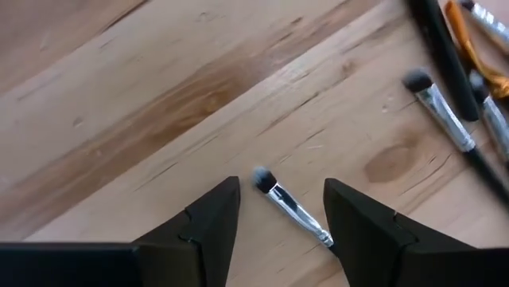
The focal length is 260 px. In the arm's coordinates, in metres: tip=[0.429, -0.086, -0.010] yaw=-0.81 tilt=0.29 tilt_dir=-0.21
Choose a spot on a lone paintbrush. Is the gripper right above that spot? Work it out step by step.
Lone paintbrush: at (292, 206)
Where the gripper would land: (275, 186)
Offset right in the picture ≈ 0.008 m
Offset up in the picture ≈ -0.010 m
Picture right, in the arm's axes = (cos(yaw), sin(yaw)) = (cos(-0.81), sin(-0.81)) = (0.689, -0.724)
Picture up, in the arm's axes = (-sin(yaw), cos(yaw)) = (0.724, 0.689)
Move = offset right * picture right + offset up * picture up = 0.008 * (0.689, -0.724) + (-0.010) * (0.724, 0.689) = (-0.002, -0.013) m
New position = tip + move = (0.429, -0.086) + (-0.002, -0.013) = (0.427, -0.099) m
Distance to move = sqrt((-0.002)^2 + (-0.013)^2) = 0.013 m
Lined up (within 0.02 m)? 0.013 < 0.02, so yes
